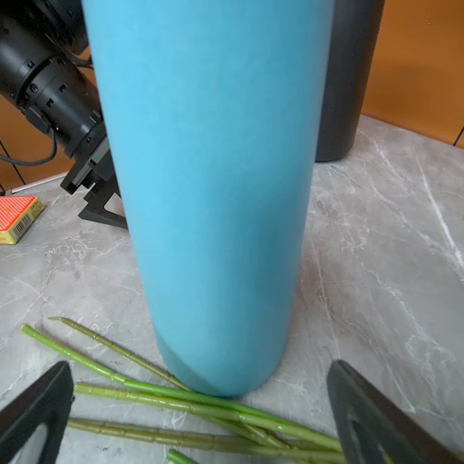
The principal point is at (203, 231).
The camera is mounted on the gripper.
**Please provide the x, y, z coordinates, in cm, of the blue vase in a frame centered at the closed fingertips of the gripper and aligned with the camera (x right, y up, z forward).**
(0.3, 5.9, -0.9)

